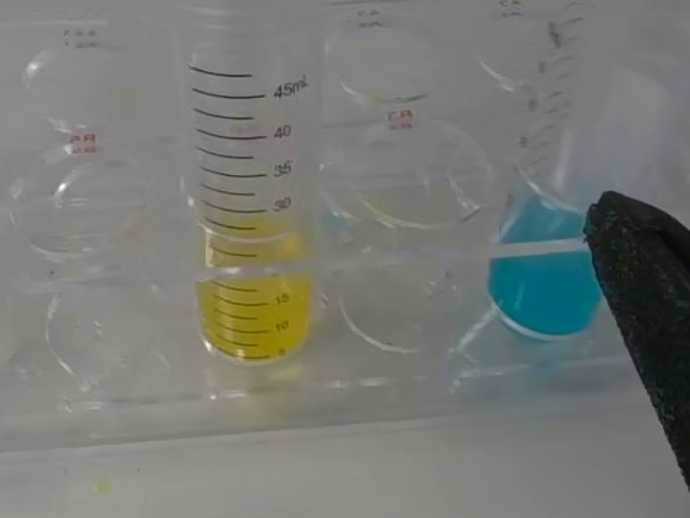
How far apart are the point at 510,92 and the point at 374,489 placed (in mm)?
160

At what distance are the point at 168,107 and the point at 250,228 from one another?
12.7cm

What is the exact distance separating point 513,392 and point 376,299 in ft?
0.15

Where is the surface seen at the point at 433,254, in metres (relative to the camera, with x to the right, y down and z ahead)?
(0.027, -0.002, 0.257)

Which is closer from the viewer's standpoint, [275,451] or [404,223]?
[275,451]

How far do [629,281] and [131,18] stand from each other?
0.807 feet

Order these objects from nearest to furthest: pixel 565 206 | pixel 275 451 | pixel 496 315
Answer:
pixel 565 206 < pixel 275 451 < pixel 496 315

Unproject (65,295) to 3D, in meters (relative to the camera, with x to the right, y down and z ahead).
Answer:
(-0.085, 0.011, 0.231)

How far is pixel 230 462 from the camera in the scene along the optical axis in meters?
0.21

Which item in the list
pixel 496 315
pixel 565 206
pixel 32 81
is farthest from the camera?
pixel 32 81

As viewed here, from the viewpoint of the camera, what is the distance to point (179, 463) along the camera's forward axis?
0.21m

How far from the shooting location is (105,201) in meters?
0.25

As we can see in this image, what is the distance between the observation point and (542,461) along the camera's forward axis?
22.7 centimetres

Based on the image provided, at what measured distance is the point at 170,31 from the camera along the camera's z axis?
0.30 metres

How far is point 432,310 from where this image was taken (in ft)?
0.81

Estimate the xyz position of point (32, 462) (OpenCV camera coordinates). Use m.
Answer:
(-0.085, 0.056, 0.206)

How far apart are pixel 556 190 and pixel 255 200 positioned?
69 millimetres

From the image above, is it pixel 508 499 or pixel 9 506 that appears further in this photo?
pixel 508 499

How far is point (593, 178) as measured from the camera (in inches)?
7.15

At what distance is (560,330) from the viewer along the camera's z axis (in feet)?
0.70

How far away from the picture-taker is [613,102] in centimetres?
17.1

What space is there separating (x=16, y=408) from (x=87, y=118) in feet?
0.37

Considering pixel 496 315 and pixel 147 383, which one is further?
pixel 496 315
